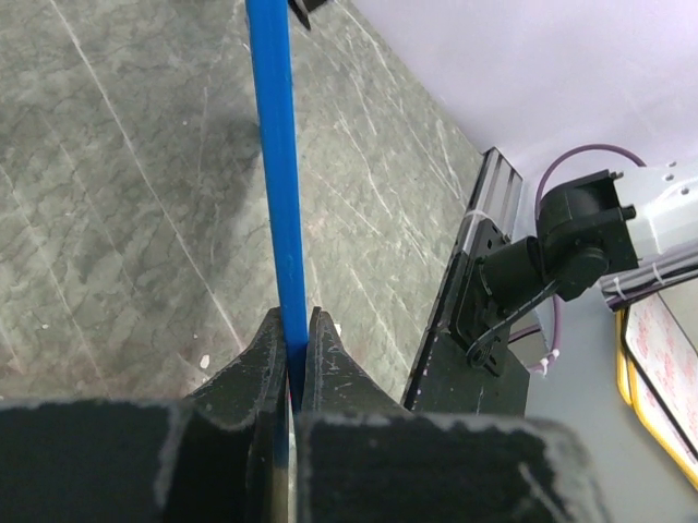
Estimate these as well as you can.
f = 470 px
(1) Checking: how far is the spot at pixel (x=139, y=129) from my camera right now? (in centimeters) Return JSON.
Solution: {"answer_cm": 29.8}
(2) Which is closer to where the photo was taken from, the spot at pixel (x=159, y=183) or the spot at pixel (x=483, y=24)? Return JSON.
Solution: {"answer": "spot at pixel (x=159, y=183)"}
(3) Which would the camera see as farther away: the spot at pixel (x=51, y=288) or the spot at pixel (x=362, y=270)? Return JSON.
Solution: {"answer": "spot at pixel (x=362, y=270)"}
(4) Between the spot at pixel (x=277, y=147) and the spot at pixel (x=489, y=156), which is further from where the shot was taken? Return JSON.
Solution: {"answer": "spot at pixel (x=489, y=156)"}
